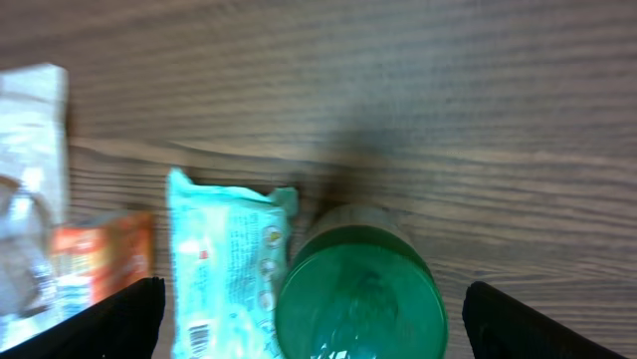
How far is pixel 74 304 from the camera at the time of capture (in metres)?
0.17

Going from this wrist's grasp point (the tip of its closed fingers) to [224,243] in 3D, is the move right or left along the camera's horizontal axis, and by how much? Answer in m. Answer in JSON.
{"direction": "left", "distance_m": 0.052}

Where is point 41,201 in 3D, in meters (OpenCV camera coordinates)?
(-0.180, 0.016, 0.210)

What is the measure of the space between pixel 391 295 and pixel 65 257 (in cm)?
16.6

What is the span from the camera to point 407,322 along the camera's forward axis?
0.359ft

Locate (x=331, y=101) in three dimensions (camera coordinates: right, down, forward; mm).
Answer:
(10, -46, 195)

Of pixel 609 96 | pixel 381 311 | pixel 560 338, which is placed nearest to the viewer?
pixel 560 338

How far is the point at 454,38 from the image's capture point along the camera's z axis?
0.18m

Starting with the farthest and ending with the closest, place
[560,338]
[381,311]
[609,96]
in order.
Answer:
[609,96], [381,311], [560,338]

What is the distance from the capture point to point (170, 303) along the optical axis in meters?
0.22

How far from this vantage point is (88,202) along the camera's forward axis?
0.729 ft

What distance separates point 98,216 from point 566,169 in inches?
11.82

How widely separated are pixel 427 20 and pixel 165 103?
168 millimetres

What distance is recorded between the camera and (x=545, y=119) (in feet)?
0.59

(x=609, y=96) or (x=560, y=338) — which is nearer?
(x=560, y=338)

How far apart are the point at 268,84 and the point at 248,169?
54mm

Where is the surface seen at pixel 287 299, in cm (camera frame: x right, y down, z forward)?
(-1.1, 4.5, 11.9)

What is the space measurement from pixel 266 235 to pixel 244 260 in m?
0.02

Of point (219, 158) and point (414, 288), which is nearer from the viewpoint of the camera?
point (414, 288)

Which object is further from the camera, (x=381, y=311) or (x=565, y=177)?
(x=565, y=177)

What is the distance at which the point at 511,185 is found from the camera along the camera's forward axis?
0.610 feet

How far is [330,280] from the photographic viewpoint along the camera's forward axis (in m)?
0.12

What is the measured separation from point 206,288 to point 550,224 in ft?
0.68

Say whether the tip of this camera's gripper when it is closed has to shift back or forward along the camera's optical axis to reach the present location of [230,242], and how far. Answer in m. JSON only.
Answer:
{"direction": "forward", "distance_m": 0.089}

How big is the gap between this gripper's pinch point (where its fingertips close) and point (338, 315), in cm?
2.3

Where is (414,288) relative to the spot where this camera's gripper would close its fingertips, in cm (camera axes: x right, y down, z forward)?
(3.4, 0.3, 1.5)

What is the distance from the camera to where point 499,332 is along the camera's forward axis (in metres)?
0.08
